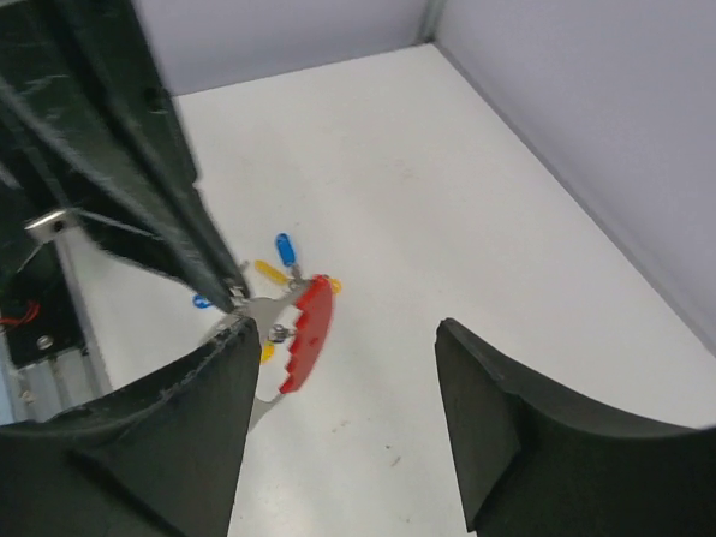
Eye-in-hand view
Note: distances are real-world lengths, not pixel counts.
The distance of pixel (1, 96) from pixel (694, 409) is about 73.3 centimeters.
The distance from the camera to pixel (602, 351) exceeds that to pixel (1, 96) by 45.8 centimeters.
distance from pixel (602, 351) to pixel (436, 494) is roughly 29.6 centimeters
